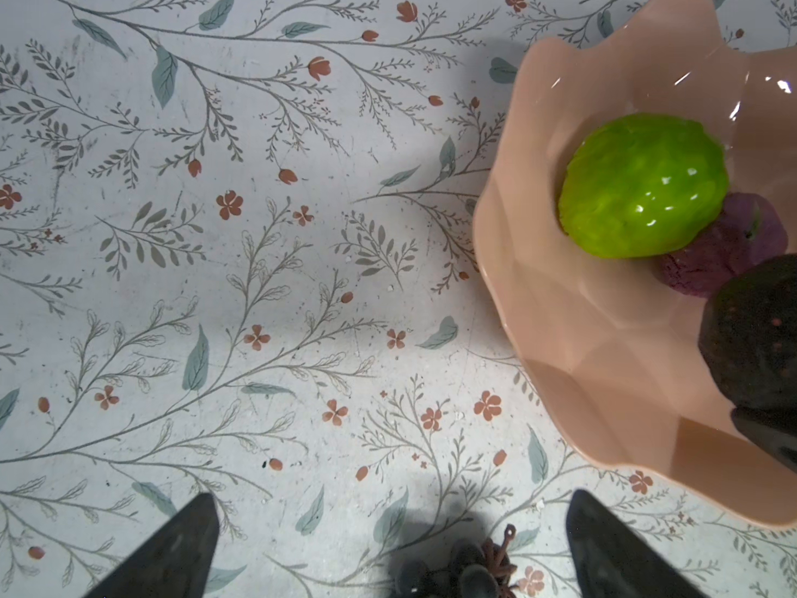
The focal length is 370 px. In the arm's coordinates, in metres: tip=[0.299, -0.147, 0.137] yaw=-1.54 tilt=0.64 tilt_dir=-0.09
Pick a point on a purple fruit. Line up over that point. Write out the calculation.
Purple fruit: pixel (743, 238)
Going straight down, the gripper lands at: (367, 434)
Offset right in the image ≈ 0.192 m
Offset up in the image ≈ 0.097 m
Image right, in the arm's axes = (cos(yaw), sin(yaw)) = (cos(-1.54), sin(-1.54)) = (0.031, -1.000)
Image up, in the arm's axes = (-sin(yaw), cos(yaw)) = (1.000, 0.031)
Move = offset right × image right + offset up × image up = 0.192 × (0.031, -1.000) + 0.097 × (1.000, 0.031) = (0.103, -0.189) m
Target = tip + move = (0.299, -0.147) + (0.103, -0.189) = (0.402, -0.336) m
Length of the move = √(0.103² + (-0.189)²) = 0.215 m
Already lined up (within 0.02 m)? 0.215 ≥ 0.02, so no
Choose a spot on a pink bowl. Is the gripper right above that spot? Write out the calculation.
Pink bowl: pixel (602, 331)
Going straight down, the gripper lands at: (367, 434)
Offset right in the image ≈ 0.146 m
Offset up in the image ≈ 0.057 m
Image right, in the arm's axes = (cos(yaw), sin(yaw)) = (cos(-1.54), sin(-1.54)) = (0.031, -1.000)
Image up, in the arm's axes = (-sin(yaw), cos(yaw)) = (1.000, 0.031)
Move = offset right × image right + offset up × image up = 0.146 × (0.031, -1.000) + 0.057 × (1.000, 0.031) = (0.062, -0.144) m
Target = tip + move = (0.299, -0.147) + (0.062, -0.144) = (0.361, -0.291) m
Length of the move = √(0.062² + (-0.144)²) = 0.157 m
Lined up (within 0.02 m)? 0.157 ≥ 0.02, so no
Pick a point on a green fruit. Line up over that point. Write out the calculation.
Green fruit: pixel (645, 183)
Going straight down, the gripper lands at: (367, 434)
Offset right in the image ≈ 0.131 m
Offset up in the image ≈ 0.117 m
Image right, in the arm's axes = (cos(yaw), sin(yaw)) = (cos(-1.54), sin(-1.54)) = (0.031, -1.000)
Image up, in the arm's axes = (-sin(yaw), cos(yaw)) = (1.000, 0.031)
Move = offset right × image right + offset up × image up = 0.131 × (0.031, -1.000) + 0.117 × (1.000, 0.031) = (0.121, -0.127) m
Target = tip + move = (0.299, -0.147) + (0.121, -0.127) = (0.420, -0.274) m
Length of the move = √(0.121² + (-0.127)²) = 0.175 m
Already lined up (within 0.02 m)? 0.175 ≥ 0.02, so no
